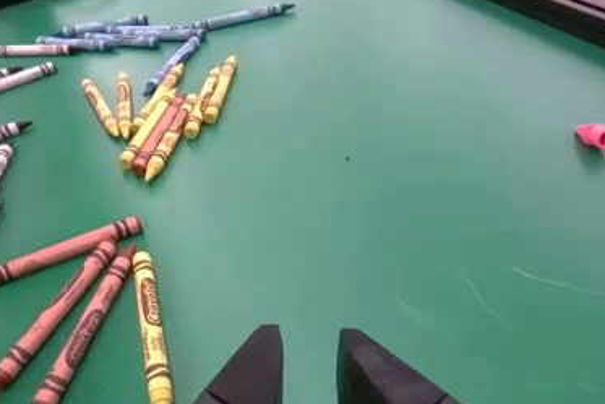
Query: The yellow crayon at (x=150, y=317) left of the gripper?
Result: yes
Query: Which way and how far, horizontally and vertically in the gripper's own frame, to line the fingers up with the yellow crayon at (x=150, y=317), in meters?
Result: left: 0.060 meters, down: 0.046 meters
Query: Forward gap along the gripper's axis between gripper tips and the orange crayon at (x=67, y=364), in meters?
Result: 0.094 meters
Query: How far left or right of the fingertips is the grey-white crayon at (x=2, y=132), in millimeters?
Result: left: 194 millimeters
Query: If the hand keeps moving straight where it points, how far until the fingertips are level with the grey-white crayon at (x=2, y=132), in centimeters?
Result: 28.6 centimeters
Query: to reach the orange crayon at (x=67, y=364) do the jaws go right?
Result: no
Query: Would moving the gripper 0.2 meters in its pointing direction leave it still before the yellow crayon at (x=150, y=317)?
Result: no
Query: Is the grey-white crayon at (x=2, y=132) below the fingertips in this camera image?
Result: no
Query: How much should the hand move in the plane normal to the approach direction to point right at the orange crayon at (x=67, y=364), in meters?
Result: left: 0.090 meters, down: 0.058 meters
